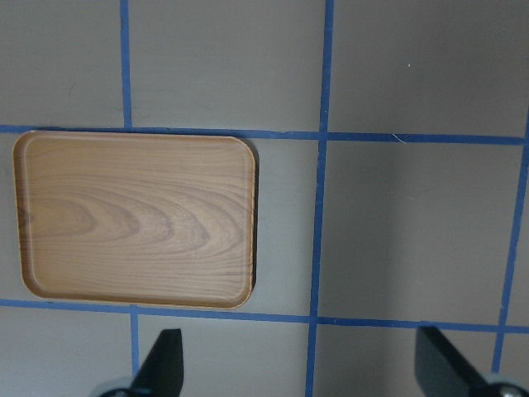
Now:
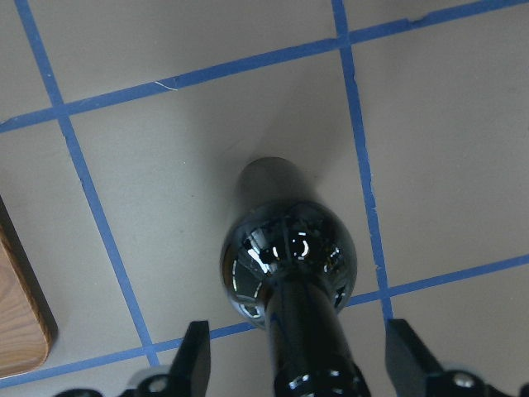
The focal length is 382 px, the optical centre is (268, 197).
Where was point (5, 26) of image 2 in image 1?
[311, 74]
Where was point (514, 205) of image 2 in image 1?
out of view
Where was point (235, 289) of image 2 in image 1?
moved
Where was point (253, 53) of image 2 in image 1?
[464, 133]
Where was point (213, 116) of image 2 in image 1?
[422, 166]
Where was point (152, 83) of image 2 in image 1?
[390, 134]
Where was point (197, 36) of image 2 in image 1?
[431, 113]
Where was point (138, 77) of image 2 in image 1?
[382, 128]
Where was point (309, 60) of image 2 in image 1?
[500, 147]
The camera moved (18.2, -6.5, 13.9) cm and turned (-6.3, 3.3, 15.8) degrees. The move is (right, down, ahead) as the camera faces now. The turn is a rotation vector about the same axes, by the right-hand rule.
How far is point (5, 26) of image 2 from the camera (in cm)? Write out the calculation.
Match in image 1: (311, 74)
Lens distortion: small
With the camera's turn undone = (311, 74) rotated by (6.3, -3.3, -15.8) degrees = (248, 22)
Shift in x = 248 - 5 = 243 px
Pixels from centre = 248 - 268 = -20 px
Depth = (focal length * move right - pixels from centre * move ahead) / shift = (382 * 18.2 - (-20) * 13.9) / 243 = (6952.4 - (-278)) / 243 = 7230.4 / 243 = 29.8 cm
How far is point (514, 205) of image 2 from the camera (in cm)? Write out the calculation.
Match in image 1: out of view, so can't triangulate
Depth by eye ≈ 35.9 cm
